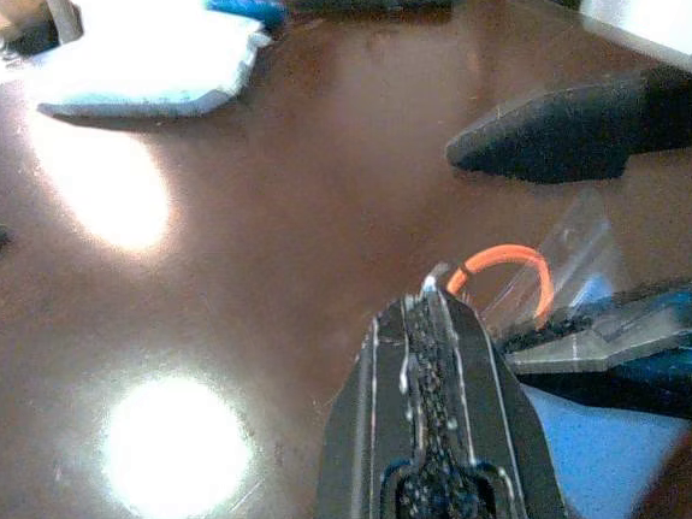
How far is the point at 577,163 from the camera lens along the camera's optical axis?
0.450ft

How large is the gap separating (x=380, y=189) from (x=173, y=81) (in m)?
0.21

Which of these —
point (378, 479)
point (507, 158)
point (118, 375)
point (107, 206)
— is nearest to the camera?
point (378, 479)

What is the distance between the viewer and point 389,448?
68 mm

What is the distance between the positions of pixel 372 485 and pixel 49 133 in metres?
0.42

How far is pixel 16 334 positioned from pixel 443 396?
0.827ft

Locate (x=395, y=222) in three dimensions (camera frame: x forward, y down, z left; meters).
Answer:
(0.272, -0.021, -0.028)

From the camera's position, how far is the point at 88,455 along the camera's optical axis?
0.20m

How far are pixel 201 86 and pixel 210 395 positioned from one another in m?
0.27

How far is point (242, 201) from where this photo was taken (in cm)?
30.5

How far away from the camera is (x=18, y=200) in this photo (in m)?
0.34

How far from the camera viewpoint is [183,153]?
0.35 m

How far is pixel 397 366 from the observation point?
0.08 metres

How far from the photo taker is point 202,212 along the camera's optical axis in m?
0.30

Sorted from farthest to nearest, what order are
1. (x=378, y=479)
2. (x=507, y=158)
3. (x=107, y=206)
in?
(x=107, y=206), (x=507, y=158), (x=378, y=479)

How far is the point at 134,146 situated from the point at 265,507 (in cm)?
28.6

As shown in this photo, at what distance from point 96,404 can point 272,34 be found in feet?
1.24

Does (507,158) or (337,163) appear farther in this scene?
(337,163)

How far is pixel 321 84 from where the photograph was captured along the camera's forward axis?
15.70 inches

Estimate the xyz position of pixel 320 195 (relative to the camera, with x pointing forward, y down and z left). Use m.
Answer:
(0.300, -0.039, 0.015)

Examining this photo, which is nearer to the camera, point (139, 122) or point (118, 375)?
point (118, 375)

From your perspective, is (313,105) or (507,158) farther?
(313,105)

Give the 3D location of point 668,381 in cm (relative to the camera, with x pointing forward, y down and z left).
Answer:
(9.3, 2.4, -6.3)
